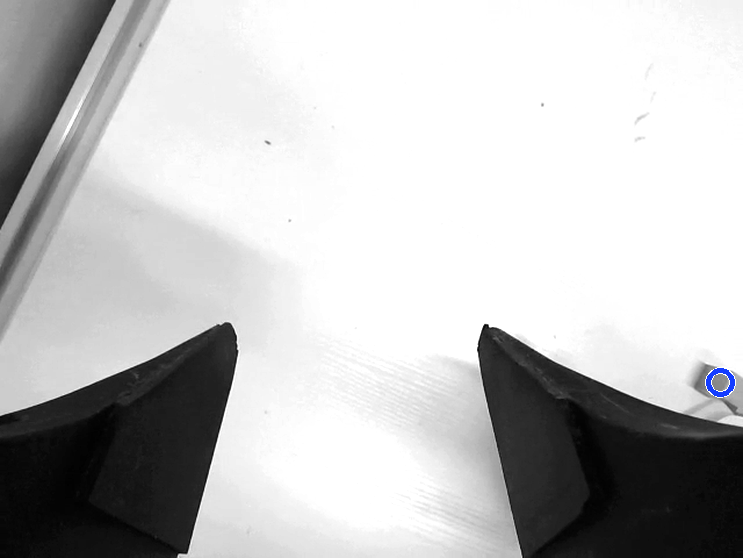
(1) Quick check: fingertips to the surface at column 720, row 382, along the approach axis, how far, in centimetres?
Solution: 10.0
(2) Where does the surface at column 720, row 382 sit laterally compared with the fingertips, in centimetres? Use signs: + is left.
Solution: -30.8
